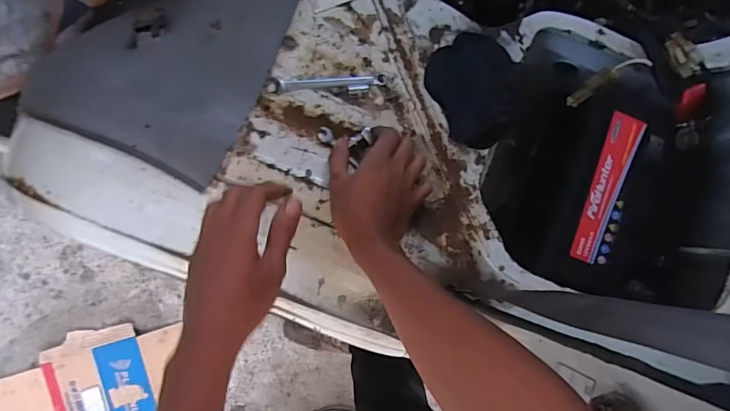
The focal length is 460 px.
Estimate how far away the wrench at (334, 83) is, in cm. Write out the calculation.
Edge pixels: (266, 85), (387, 82)
Actual span parallel to the image plane ≈ 15.5 cm
Span in the image = sqrt((387 - 266)^2 + (85 - 82)^2) = 121 px
Depth = focal length * actual span / span in the image = 460 * 15.5 / 121 = 58.9 cm
